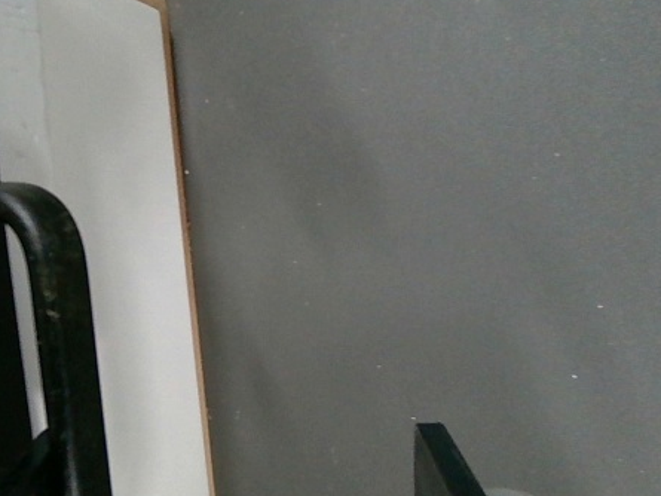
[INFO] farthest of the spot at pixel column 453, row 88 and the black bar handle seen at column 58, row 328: the spot at pixel column 453, row 88
